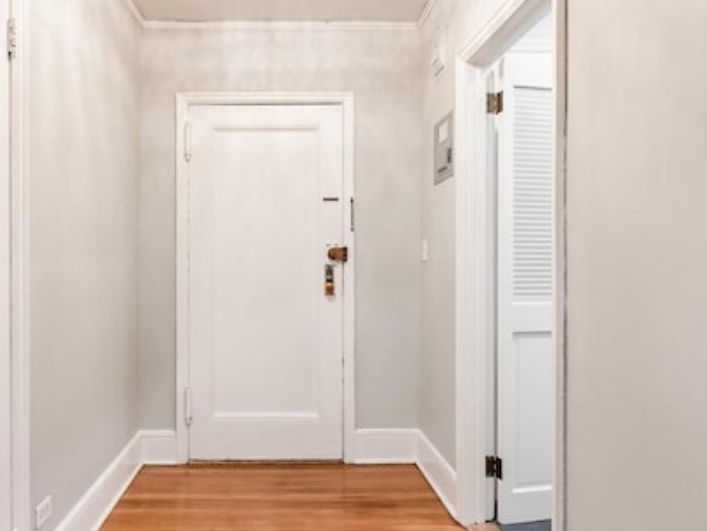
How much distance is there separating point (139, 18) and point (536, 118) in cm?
212

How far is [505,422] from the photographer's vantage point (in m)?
2.66

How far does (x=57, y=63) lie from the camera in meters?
2.03

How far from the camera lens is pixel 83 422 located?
2.28 m

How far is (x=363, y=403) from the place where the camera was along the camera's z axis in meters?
3.38

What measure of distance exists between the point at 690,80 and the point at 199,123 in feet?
8.42

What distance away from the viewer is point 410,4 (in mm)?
3158

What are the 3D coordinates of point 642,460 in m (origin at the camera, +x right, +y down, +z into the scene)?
(0.62, 0.43, 1.40)

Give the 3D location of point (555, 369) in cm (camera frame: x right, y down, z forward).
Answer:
(56, 29, 176)

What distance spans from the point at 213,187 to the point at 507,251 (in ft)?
5.26

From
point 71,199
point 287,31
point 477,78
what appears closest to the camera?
point 71,199

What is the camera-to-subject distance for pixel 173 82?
10.6 feet

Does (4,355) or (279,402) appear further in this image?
(279,402)

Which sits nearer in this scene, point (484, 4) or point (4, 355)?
point (4, 355)

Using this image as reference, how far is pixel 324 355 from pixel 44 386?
5.60 feet

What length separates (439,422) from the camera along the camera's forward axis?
2.99 m

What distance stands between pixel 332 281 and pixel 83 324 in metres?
1.44

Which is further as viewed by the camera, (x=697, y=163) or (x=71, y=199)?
(x=71, y=199)

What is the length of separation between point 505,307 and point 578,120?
1.15 meters

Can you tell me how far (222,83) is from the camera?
3269mm

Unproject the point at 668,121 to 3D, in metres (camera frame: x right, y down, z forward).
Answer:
(0.64, -0.30, 1.32)

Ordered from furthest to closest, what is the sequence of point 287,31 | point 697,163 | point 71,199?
point 287,31, point 71,199, point 697,163

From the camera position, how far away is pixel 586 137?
163 cm
